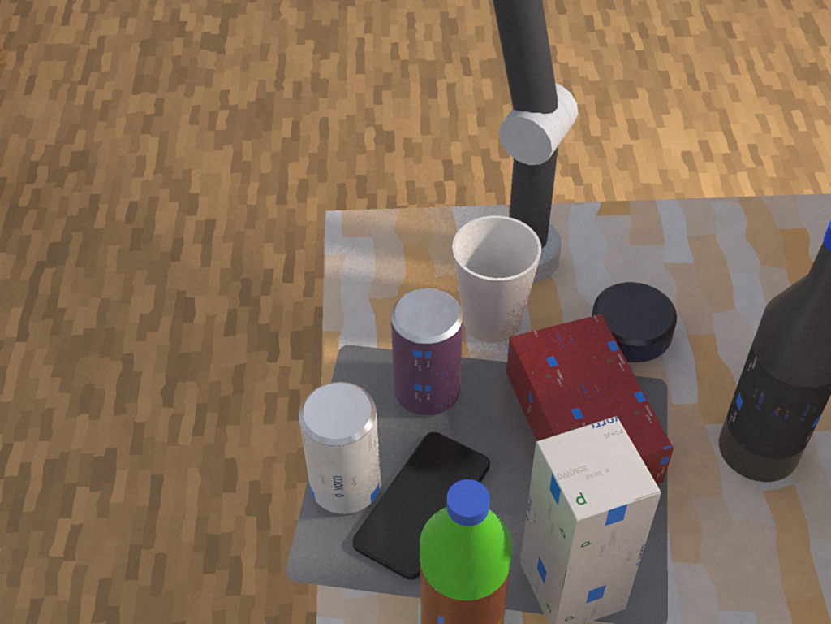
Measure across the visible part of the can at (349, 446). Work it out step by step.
True span ≈ 6.3 cm
Endpoints: (305, 451), (377, 444)
Span in the image = √((377 − 305)² + (451 − 444)²) = 72 px
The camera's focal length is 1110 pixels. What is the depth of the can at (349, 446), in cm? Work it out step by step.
Distance from the camera = focal length × true span / span in the image = 1110 × 6.3 / 72 = 97.1 cm
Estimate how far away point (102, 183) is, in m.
2.32
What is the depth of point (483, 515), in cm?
77.0
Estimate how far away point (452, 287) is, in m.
1.19
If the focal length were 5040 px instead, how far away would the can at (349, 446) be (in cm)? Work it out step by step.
Distance from the camera = focal length × true span / span in the image = 5040 × 6.3 / 72 = 441.0 cm
